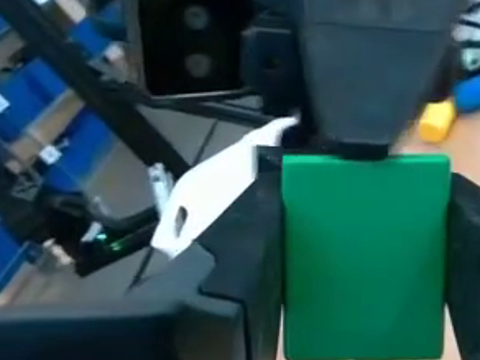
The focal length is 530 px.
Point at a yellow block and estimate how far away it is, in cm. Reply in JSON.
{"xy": [434, 133], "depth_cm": 54.4}
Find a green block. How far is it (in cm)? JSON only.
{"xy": [365, 207], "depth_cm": 9.0}
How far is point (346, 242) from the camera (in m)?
0.091
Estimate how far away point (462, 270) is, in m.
0.088
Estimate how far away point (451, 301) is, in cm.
9.4
